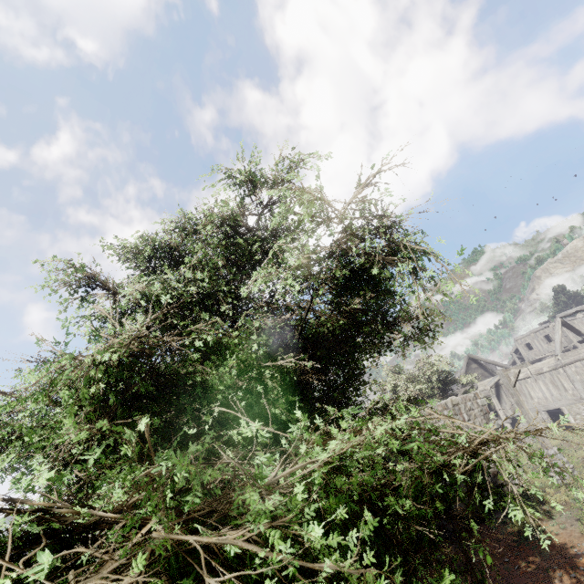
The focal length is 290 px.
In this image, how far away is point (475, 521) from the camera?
1207 centimetres

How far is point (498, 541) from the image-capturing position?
10.3 metres

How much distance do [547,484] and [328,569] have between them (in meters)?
18.2

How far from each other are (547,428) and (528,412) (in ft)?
47.1

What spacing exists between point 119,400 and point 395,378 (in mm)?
26747

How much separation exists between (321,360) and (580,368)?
25.4m

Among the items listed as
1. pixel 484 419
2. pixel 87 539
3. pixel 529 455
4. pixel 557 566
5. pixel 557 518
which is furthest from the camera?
pixel 484 419

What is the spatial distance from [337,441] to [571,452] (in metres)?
20.6

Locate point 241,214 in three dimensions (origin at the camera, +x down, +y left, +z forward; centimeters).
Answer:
(-148, 97, 561)

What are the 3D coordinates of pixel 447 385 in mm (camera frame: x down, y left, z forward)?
(7457, -12405, 23281)

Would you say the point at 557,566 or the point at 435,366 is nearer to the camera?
the point at 557,566

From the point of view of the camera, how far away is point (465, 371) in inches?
1216

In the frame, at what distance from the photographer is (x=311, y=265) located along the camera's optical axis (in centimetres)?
446

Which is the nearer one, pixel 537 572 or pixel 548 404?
pixel 537 572

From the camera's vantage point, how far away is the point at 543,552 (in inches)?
360

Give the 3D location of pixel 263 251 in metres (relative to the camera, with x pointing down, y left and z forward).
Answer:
(-0.86, 0.61, 6.18)

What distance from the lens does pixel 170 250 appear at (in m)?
6.41

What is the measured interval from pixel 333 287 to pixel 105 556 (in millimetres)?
4414

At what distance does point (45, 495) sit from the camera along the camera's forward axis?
4.98 feet

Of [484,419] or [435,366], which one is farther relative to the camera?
[435,366]

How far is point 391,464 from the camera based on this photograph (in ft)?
14.7

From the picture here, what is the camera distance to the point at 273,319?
5012mm

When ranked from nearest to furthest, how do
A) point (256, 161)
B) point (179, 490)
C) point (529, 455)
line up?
point (179, 490) → point (529, 455) → point (256, 161)
